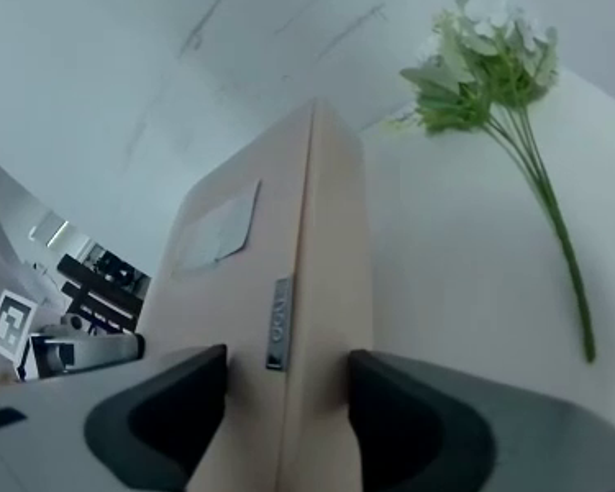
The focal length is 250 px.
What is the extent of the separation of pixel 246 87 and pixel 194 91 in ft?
0.32

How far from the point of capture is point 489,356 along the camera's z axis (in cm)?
12.6

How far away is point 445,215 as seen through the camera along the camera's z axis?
20.0 cm

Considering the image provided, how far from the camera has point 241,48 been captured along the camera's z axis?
0.956 ft

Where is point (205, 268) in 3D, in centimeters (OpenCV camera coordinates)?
(-5.8, 1.3, 13.4)

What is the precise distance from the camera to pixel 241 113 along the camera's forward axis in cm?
37.9

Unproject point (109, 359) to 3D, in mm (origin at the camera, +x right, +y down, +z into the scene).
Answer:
(-163, 99, 162)

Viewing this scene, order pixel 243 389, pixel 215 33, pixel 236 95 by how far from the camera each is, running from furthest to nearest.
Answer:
pixel 236 95, pixel 215 33, pixel 243 389

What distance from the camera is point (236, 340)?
0.347ft

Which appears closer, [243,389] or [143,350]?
[243,389]

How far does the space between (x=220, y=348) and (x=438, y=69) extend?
0.897 ft

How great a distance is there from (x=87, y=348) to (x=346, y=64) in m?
0.45

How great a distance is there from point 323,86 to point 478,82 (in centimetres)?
22.7

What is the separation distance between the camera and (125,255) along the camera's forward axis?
87.7 cm

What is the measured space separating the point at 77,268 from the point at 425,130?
7.697 ft

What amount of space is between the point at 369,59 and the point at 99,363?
46.7 centimetres

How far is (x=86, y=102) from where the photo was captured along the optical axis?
1.184ft

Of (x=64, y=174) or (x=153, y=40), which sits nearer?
(x=153, y=40)

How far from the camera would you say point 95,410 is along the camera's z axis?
0.04 meters

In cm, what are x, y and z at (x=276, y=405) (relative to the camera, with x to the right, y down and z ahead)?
(-1.1, 5.9, 8.2)

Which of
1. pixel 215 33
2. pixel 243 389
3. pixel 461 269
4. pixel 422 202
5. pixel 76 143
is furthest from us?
pixel 76 143

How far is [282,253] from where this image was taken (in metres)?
0.11

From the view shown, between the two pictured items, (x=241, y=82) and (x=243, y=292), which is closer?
(x=243, y=292)
